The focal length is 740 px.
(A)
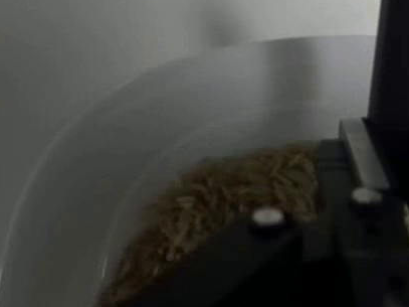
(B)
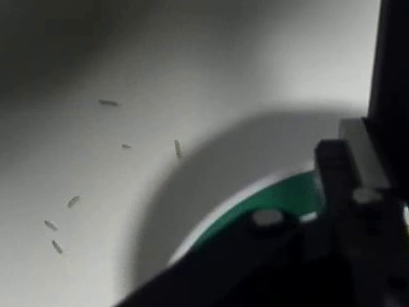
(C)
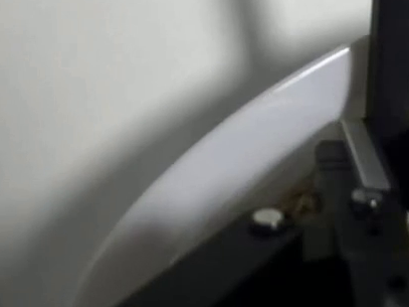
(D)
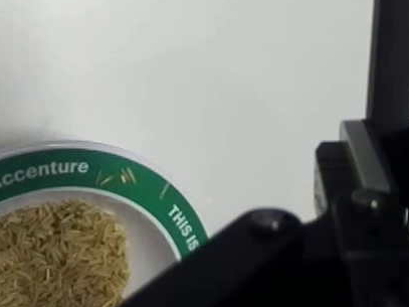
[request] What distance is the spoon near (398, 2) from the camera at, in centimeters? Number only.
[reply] 15.5
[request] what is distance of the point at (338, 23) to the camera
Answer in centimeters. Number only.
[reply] 42.3
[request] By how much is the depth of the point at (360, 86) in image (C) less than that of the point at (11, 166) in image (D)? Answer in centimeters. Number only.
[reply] 12.5
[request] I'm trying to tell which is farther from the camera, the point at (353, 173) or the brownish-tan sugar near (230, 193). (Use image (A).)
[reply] brownish-tan sugar near (230, 193)
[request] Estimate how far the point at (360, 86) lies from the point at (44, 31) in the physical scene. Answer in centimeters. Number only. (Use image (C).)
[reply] 8.0
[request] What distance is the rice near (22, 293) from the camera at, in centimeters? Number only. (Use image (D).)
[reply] 33.6
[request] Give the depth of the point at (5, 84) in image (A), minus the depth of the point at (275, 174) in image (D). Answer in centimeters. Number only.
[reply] -16.7
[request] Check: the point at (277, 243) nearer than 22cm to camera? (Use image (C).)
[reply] yes
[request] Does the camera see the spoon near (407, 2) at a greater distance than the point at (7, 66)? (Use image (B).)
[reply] no
